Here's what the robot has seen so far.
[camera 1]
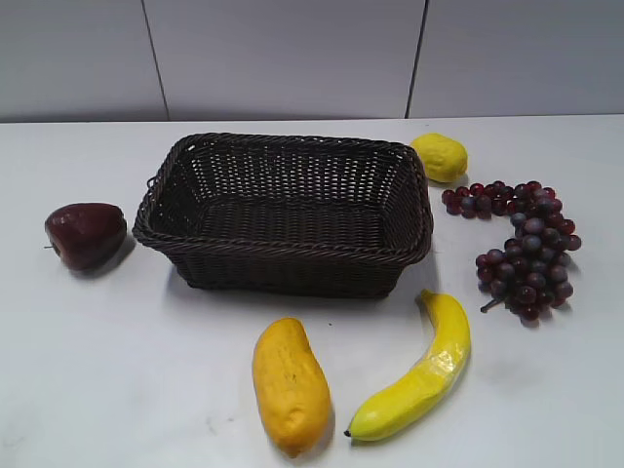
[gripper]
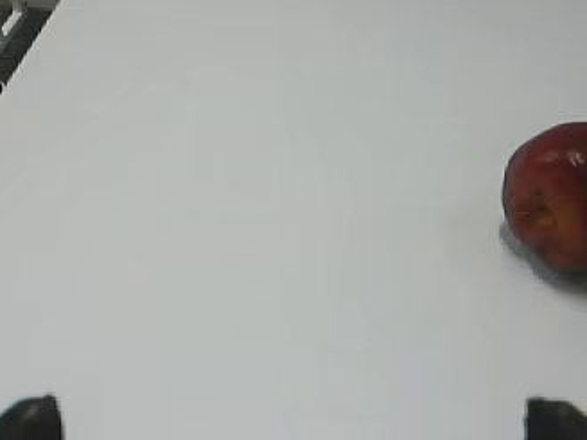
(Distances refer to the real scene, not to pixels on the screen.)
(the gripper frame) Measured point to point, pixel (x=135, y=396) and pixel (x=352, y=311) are 11.7 cm apart.
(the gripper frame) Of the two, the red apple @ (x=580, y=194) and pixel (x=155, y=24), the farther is pixel (x=155, y=24).
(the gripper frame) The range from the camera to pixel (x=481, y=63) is 59.8 cm.
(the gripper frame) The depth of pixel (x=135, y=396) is 42.0 cm.
